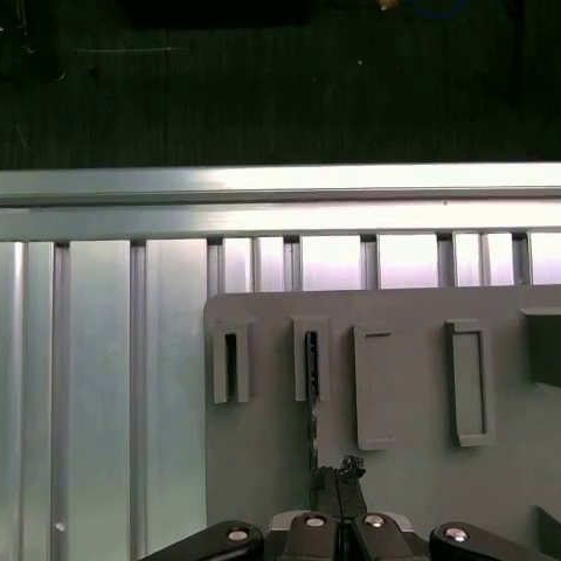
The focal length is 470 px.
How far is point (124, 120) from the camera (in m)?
1.047
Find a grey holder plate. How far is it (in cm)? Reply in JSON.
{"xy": [437, 392], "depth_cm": 22.7}
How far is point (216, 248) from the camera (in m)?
0.239
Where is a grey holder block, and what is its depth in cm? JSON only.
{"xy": [469, 347], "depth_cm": 22.0}
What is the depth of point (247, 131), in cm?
104.8
